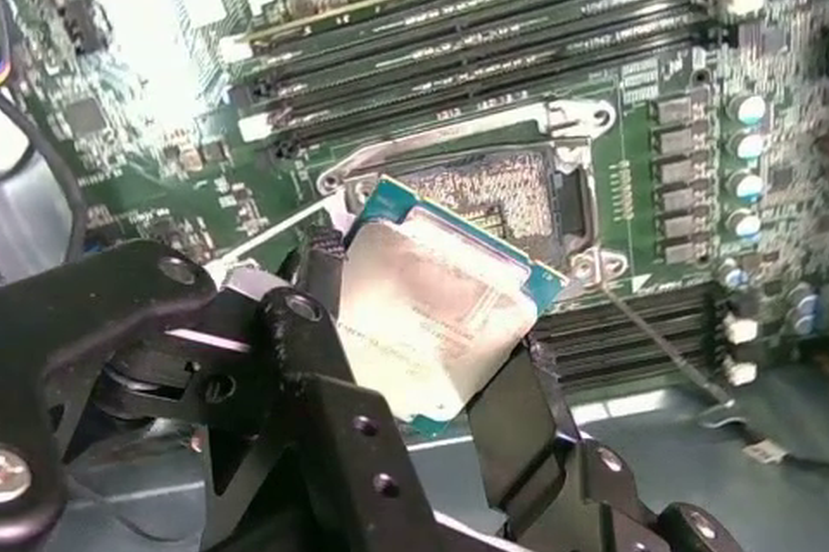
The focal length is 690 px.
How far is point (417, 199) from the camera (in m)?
0.135
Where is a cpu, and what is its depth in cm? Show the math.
Location: (441, 314)
Opposite edges: (343, 265), (505, 360)
Size in pixels = √((505 − 343)² + (360 − 265)²) = 188 px
True size ≈ 4.1 cm
Distance = focal length × true size / size in pixels = 690 × 4.1 / 188 = 15.0 cm
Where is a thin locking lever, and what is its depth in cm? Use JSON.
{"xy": [657, 340], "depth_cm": 27.1}
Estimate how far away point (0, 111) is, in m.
0.246
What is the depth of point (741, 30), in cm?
19.3
